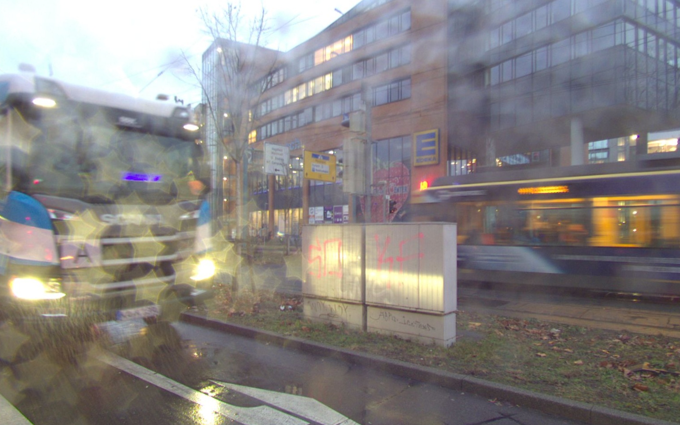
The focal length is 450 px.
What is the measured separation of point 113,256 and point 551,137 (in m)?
42.7

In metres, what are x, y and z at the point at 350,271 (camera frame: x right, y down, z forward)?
(0.14, 0.80, 6.18)

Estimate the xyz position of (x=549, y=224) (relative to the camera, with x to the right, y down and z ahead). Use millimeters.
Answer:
(5388, 291, 11781)

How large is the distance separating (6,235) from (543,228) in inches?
450

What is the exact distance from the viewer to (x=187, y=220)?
222 inches

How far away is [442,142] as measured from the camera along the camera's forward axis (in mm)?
39424

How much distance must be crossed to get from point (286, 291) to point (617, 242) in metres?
8.04

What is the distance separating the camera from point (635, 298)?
11.0 m

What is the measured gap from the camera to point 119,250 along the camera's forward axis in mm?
4992

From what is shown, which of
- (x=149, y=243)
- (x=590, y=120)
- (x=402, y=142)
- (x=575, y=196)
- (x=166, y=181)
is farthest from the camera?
(x=402, y=142)

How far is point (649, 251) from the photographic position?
34.3 ft

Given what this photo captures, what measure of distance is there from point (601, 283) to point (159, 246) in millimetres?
10190

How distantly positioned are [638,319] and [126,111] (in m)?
11.3

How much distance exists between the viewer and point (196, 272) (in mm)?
5759

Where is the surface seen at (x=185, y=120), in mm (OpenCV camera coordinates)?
(-2153, -1241, 6097)

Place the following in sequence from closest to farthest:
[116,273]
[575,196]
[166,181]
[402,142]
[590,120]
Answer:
[116,273], [166,181], [575,196], [590,120], [402,142]

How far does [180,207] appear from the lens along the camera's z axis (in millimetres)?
5693

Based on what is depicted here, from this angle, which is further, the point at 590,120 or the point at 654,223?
the point at 590,120

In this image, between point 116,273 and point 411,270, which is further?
point 411,270

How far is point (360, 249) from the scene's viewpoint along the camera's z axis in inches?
239

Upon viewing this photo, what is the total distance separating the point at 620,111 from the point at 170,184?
35.6m

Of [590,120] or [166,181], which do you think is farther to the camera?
[590,120]

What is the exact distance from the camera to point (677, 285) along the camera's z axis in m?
10.1
